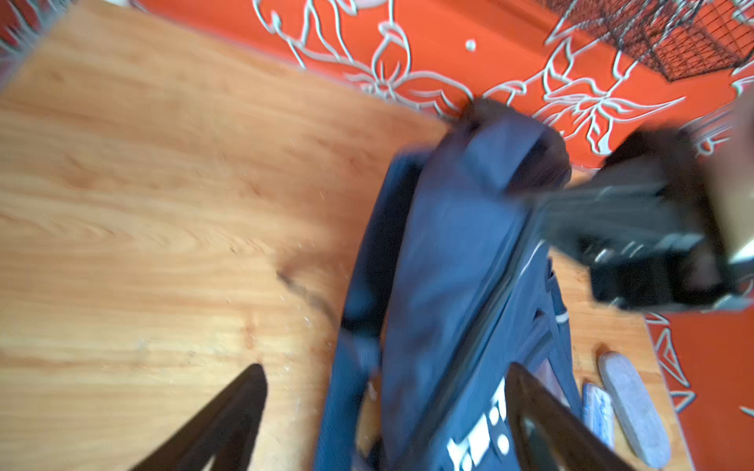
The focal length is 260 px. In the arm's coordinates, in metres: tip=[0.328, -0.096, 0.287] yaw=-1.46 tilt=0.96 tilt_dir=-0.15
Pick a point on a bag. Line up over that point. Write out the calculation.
Bag: at (454, 267)
Where the gripper would land: (302, 367)
Error right in the picture ≈ 0.059 m
Error up in the picture ≈ 0.054 m
Picture right, in the arm's axes = (cos(yaw), sin(yaw)) = (cos(-1.46), sin(-1.46)) = (0.111, -0.994)
Picture up, in the arm's axes = (-sin(yaw), cos(yaw)) = (0.994, 0.111)
Move = error right · picture right + error up · picture up = 0.059 · (0.111, -0.994) + 0.054 · (0.994, 0.111) = (0.060, -0.053) m
Target = tip + move = (0.328, -0.096) + (0.060, -0.053) = (0.388, -0.149) m
Distance to move = √(0.060² + (-0.053)²) = 0.080 m
Already lined up (within 0.02 m)? 0.080 ≥ 0.02, so no
